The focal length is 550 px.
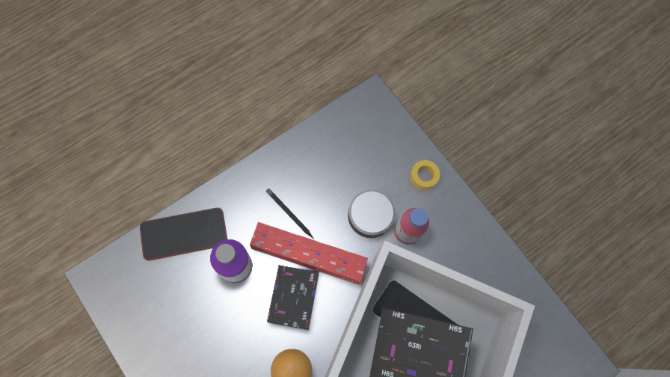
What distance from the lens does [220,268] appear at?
888 millimetres

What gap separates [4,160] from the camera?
1.839 m

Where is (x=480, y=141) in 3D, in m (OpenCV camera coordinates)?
(0.516, -0.168, 1.942)

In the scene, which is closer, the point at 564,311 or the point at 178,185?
the point at 564,311

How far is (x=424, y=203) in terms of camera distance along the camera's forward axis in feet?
3.415

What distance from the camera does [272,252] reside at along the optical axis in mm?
959

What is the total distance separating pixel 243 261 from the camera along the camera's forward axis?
2.944ft

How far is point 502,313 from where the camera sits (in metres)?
0.965

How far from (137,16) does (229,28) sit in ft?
1.123

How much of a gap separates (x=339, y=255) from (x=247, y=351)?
0.755ft

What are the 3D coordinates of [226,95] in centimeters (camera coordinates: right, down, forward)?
(-38.4, -33.1, 194.7)

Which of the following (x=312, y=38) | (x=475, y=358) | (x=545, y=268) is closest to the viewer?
(x=475, y=358)

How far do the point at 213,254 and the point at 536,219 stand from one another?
4.316ft

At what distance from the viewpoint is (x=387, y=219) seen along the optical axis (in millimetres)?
992

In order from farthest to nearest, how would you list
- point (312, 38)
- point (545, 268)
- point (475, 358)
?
point (312, 38) → point (545, 268) → point (475, 358)

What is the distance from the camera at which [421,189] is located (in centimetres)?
104.9

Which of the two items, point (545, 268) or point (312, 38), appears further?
point (312, 38)

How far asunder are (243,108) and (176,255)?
103.0cm

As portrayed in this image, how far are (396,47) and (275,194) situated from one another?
1188mm

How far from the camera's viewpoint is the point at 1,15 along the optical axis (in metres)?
1.998

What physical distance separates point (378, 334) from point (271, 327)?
0.628ft

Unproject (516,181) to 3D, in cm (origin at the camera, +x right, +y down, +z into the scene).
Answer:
(63.1, -2.5, 190.4)

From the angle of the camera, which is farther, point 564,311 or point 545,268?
point 545,268
